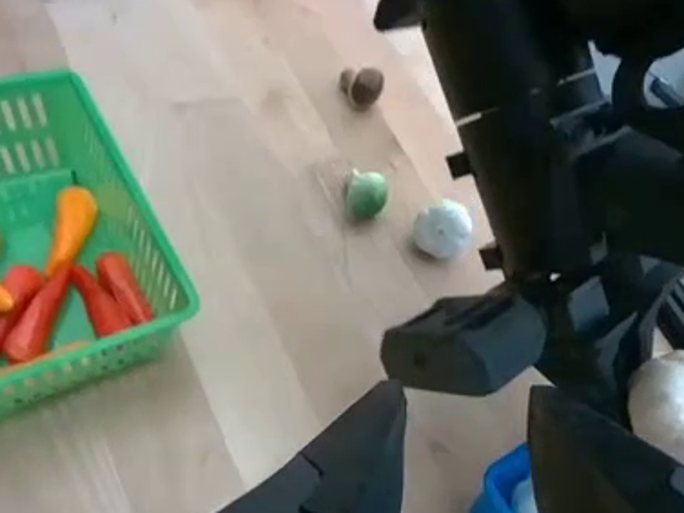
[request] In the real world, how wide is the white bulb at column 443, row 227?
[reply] 3.5 cm.
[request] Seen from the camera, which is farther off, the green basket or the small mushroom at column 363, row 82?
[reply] The small mushroom.
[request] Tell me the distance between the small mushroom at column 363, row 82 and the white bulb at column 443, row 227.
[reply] 12.9 cm.
